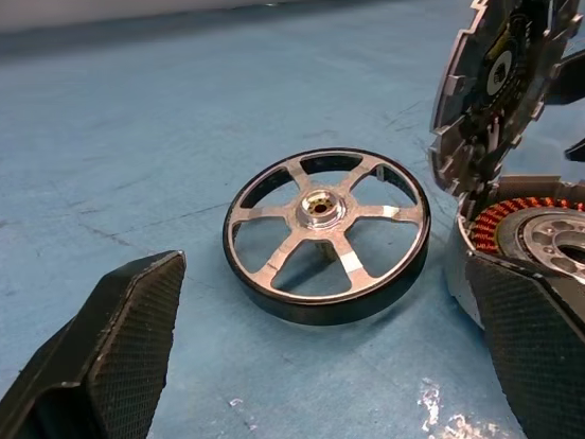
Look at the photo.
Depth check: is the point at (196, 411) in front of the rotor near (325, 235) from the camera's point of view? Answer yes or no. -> yes
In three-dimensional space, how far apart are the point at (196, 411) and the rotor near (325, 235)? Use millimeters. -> 77mm
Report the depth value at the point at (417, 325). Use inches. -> 6.3in
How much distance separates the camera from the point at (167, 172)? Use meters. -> 0.241m
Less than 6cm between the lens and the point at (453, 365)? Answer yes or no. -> no
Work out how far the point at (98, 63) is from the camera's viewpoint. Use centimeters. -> 39.6cm
